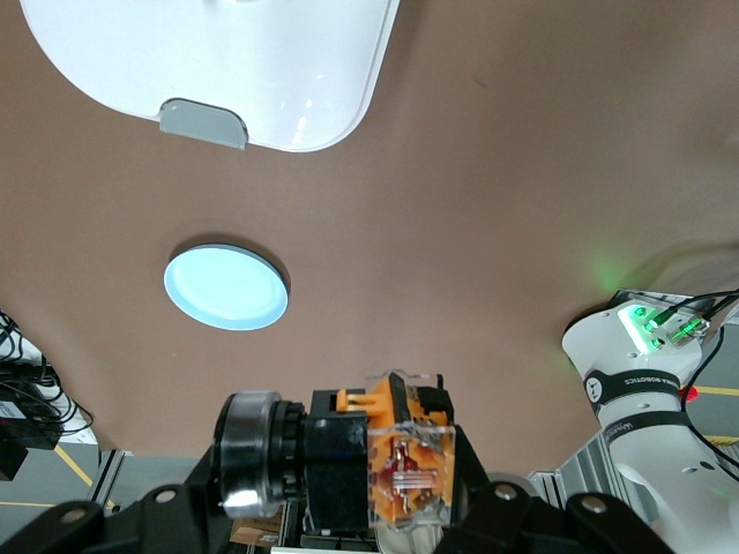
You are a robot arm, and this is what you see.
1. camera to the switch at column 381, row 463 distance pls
About 11.8 cm
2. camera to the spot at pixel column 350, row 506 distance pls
About 12.0 cm
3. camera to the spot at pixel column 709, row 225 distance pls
About 60.3 cm
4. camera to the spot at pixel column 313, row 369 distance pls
About 86.5 cm
